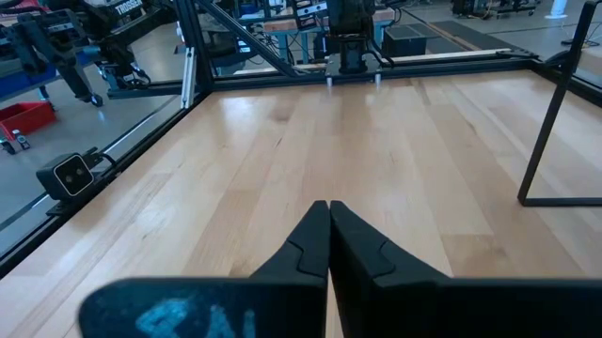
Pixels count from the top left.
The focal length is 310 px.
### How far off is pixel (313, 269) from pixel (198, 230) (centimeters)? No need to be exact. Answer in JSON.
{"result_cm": 29}

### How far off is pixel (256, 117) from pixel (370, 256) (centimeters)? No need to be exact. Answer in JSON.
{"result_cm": 54}

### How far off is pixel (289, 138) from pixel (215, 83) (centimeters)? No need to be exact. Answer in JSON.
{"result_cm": 37}

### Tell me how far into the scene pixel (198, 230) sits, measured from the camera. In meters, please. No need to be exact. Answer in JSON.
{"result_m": 0.32}

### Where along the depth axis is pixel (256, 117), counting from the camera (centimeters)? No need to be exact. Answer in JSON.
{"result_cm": 58}

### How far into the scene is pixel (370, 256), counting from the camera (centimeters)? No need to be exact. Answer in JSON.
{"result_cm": 7}

